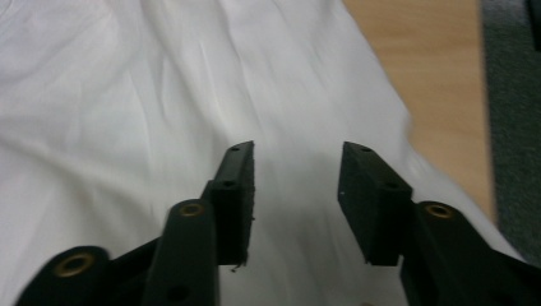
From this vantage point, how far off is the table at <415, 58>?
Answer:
7.1 inches
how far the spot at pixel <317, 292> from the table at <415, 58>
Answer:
6.1 inches
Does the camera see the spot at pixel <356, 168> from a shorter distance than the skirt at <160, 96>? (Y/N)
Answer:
Y
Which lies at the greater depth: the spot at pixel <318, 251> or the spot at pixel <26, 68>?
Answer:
the spot at pixel <26, 68>
